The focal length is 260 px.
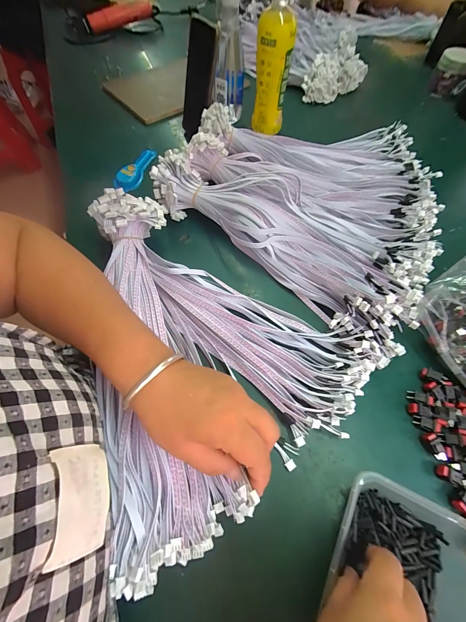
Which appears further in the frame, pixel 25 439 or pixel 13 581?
pixel 25 439

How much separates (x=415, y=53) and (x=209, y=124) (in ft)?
2.699

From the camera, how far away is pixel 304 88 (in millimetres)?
593

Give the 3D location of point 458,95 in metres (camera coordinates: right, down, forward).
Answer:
(0.544, -0.519, 0.605)

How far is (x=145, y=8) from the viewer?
2.649 feet

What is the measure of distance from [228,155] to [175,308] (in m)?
0.297

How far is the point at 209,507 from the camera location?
0.246 m

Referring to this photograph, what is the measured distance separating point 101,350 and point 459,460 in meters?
0.364

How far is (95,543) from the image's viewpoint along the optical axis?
15.9cm

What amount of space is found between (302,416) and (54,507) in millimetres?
214

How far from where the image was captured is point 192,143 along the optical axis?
0.419m

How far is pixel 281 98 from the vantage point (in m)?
0.497

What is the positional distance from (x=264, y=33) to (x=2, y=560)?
64.3cm

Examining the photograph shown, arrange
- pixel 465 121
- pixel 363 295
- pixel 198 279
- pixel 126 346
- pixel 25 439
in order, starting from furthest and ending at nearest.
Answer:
pixel 465 121 > pixel 198 279 > pixel 363 295 > pixel 126 346 > pixel 25 439

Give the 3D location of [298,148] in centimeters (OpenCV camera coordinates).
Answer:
(12.1, -30.1, 47.7)

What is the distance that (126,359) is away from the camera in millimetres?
203

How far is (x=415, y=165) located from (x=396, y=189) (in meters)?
0.097

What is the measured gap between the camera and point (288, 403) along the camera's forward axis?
281 millimetres

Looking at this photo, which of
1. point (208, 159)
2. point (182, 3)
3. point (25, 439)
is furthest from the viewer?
point (182, 3)

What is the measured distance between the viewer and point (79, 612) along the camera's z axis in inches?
5.44

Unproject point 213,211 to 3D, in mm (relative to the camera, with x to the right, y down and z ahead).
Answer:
(-29, -151, 392)

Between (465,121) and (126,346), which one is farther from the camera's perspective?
(465,121)

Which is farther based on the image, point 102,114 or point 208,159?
point 102,114
